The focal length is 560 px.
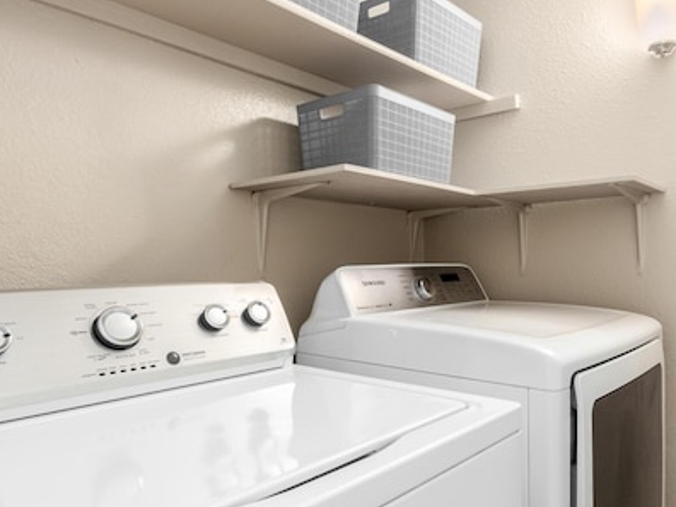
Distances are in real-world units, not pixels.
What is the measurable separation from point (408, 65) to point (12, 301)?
1.19 m

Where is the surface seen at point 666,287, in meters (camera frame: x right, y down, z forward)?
(1.02, 0.10, 1.60)

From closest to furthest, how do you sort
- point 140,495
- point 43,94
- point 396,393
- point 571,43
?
point 140,495 → point 396,393 → point 43,94 → point 571,43

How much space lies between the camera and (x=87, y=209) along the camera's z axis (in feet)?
4.42

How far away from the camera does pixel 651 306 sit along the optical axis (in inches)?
64.1

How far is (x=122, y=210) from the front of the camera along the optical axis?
4.60 ft

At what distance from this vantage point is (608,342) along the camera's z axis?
1.14 m

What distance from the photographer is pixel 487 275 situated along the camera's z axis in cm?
205

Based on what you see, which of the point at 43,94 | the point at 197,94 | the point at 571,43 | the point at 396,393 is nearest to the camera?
the point at 396,393

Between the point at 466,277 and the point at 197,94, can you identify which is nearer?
the point at 197,94

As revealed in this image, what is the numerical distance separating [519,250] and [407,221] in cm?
48

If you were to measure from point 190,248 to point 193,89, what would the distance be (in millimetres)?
417

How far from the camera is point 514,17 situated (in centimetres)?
199

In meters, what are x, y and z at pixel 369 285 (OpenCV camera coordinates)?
(0.09, 0.09, 1.52)

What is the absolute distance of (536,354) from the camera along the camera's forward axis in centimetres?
101

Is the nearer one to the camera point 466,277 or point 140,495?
point 140,495

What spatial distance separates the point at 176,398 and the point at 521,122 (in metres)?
1.51

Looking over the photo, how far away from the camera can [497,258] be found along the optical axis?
2.03 metres

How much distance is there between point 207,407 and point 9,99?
0.77 metres

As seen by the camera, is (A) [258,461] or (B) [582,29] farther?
(B) [582,29]

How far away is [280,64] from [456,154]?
2.56 ft

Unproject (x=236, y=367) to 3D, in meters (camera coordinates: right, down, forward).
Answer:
(-0.21, 0.24, 1.20)

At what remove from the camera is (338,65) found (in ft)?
5.62
